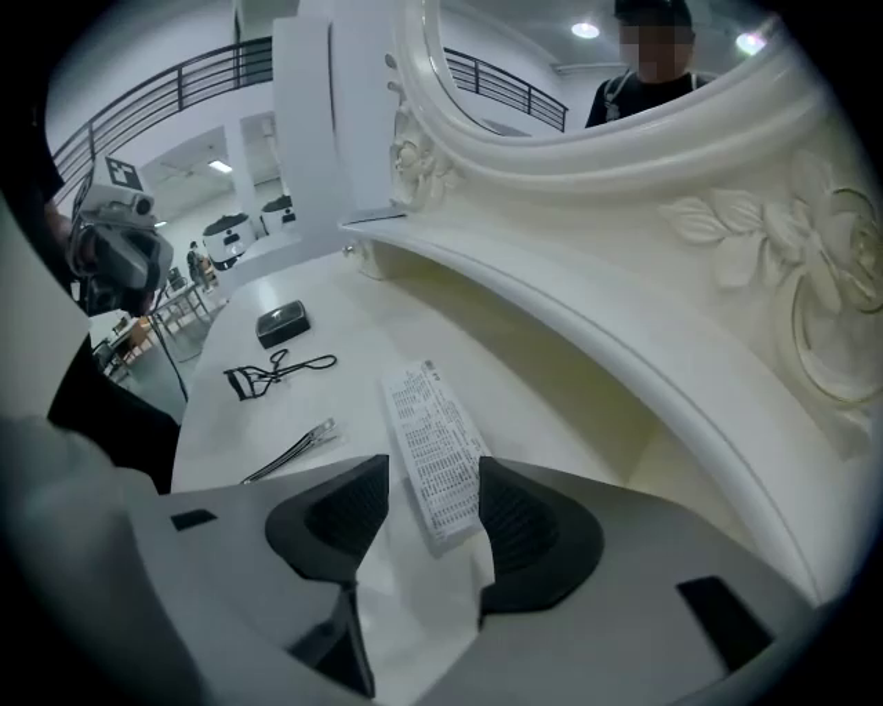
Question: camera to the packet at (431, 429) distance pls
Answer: 13 centimetres

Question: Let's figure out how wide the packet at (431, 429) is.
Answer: 5 centimetres

